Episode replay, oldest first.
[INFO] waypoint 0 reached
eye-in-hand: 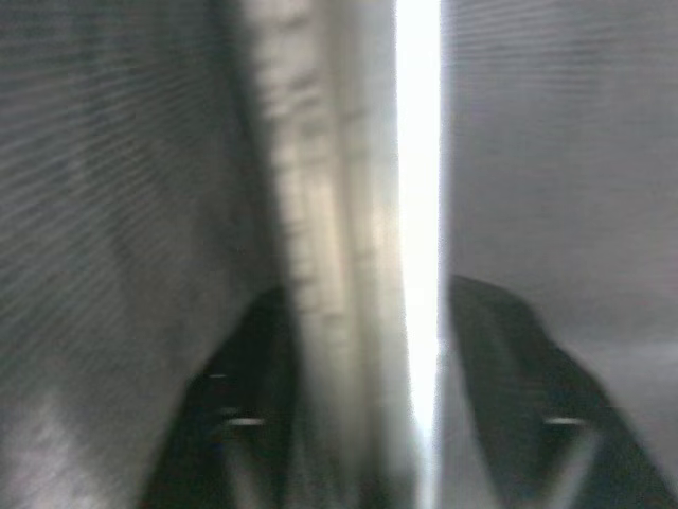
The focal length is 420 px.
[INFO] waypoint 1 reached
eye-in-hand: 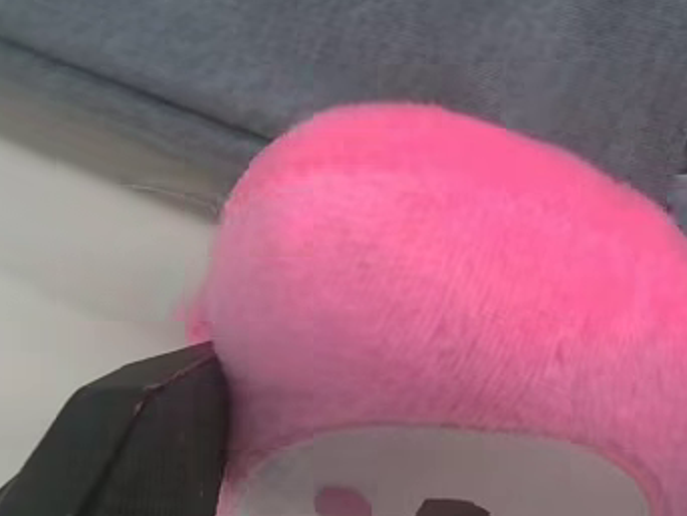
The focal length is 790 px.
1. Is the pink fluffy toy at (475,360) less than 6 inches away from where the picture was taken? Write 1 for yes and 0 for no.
1
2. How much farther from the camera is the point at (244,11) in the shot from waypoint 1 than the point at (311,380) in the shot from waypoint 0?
3.1 inches
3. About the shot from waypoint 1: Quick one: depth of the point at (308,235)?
about 3.1 inches
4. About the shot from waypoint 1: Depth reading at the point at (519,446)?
about 3.2 inches
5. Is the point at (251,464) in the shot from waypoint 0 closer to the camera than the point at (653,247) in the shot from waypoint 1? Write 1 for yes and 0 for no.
1
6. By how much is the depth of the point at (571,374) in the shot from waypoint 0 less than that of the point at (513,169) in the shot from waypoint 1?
0.8 inches
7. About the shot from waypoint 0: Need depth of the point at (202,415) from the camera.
about 2.5 inches
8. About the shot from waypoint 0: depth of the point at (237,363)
about 2.7 inches
